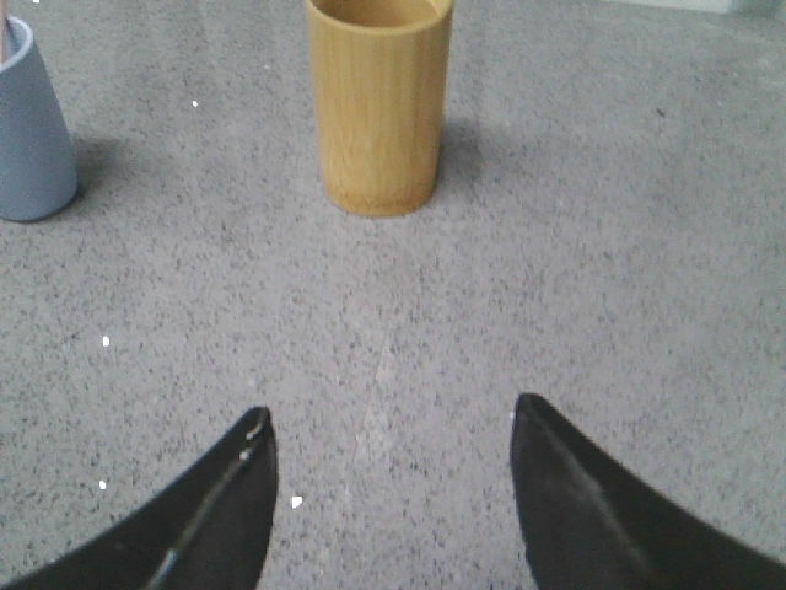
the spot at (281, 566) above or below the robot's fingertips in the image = Below.
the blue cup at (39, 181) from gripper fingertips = 0.338 m.
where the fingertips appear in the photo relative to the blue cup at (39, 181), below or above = Below.
